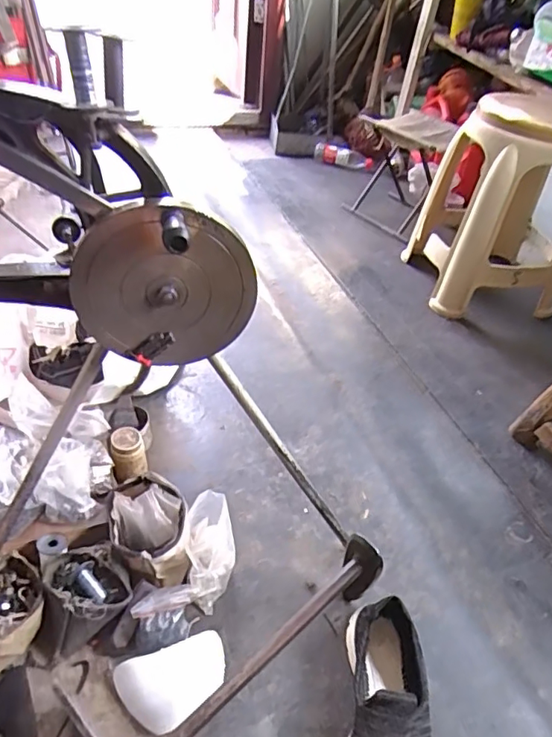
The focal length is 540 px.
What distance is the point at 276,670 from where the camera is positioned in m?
0.650

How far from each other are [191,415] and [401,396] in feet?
1.292

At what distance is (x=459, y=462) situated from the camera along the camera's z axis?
0.910 meters

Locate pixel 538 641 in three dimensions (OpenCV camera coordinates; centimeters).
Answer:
(34.8, 36.4, 70.3)

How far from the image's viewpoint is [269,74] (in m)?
1.549

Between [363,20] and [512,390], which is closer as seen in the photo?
[512,390]

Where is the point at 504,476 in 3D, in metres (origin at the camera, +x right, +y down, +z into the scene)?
(0.381, 0.181, 0.893)

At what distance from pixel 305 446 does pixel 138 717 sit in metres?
0.455

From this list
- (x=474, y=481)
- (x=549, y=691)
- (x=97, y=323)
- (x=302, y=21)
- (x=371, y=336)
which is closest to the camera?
(x=97, y=323)

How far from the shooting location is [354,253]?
1366mm

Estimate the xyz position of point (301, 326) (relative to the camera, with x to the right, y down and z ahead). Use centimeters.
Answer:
(5.5, -8.9, 116.8)

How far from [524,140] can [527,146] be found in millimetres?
32

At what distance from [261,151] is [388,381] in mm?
1077

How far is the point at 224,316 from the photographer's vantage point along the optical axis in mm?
522

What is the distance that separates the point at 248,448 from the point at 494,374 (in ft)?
1.702

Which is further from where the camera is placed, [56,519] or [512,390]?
[512,390]

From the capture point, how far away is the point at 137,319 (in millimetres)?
506

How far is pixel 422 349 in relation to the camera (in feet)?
3.670

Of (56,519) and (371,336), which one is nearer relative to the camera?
(56,519)

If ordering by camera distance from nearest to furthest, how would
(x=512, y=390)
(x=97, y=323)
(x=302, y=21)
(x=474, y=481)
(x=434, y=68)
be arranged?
(x=97, y=323), (x=474, y=481), (x=512, y=390), (x=302, y=21), (x=434, y=68)

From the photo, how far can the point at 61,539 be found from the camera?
2.226 feet

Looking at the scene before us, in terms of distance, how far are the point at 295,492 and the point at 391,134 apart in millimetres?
1021

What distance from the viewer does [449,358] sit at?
1.096 metres
